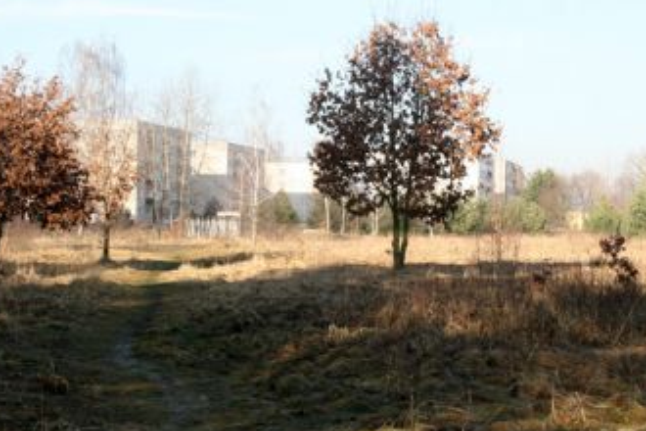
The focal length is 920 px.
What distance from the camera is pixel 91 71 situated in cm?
4170

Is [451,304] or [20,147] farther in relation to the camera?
[20,147]

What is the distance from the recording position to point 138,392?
8268 mm

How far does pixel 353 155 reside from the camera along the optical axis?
20.1 metres

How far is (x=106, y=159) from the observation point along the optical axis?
26725 millimetres

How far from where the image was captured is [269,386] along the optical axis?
851 centimetres

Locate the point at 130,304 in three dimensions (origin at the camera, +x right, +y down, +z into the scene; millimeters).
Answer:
(-3130, 1454, 15077)

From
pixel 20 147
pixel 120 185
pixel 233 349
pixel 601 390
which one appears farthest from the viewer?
pixel 120 185

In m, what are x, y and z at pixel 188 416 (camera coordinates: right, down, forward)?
(-1.07, 1.60, 7.35)

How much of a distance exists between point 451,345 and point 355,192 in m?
11.6

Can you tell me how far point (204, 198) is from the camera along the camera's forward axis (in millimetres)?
71729

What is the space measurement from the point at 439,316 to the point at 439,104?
33.0ft

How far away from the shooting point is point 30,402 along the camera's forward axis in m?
7.23

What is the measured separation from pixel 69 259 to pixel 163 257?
3.96m

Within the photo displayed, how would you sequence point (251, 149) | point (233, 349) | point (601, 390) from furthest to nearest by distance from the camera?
1. point (251, 149)
2. point (233, 349)
3. point (601, 390)

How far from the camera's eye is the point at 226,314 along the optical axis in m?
12.7

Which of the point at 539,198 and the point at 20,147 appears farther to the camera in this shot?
the point at 539,198

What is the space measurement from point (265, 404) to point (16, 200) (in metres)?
14.4

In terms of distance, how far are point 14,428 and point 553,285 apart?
7562mm

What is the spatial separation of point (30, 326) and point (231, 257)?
14.8 m

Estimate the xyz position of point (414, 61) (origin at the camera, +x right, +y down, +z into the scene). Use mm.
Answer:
(2027, -3408, 20325)

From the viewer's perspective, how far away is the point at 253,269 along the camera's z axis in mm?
20472

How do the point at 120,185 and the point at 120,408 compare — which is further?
the point at 120,185
